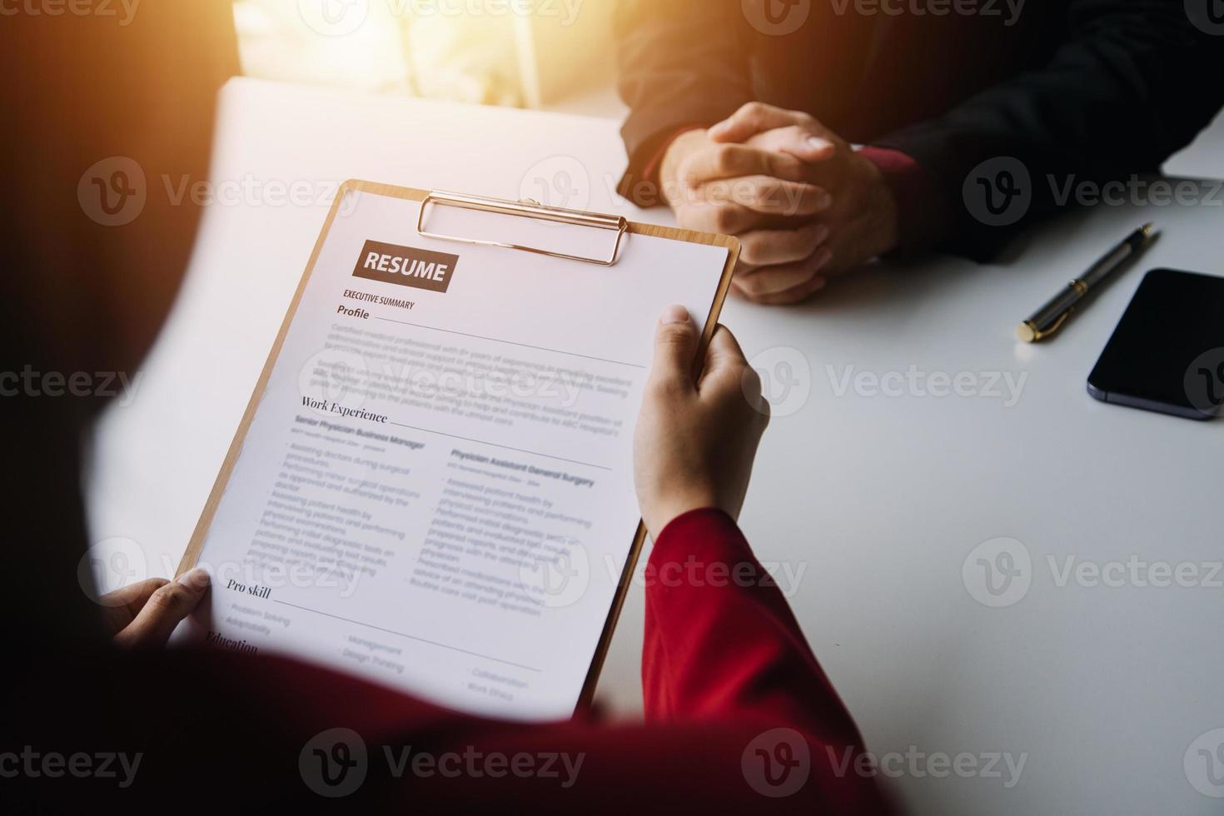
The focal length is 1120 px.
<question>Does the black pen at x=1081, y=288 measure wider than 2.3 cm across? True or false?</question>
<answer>false</answer>
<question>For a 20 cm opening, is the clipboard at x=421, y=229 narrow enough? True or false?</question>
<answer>false</answer>
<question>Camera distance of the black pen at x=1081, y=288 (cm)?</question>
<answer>76.4</answer>
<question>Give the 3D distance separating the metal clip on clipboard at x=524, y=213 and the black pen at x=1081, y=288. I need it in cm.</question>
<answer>39.0</answer>
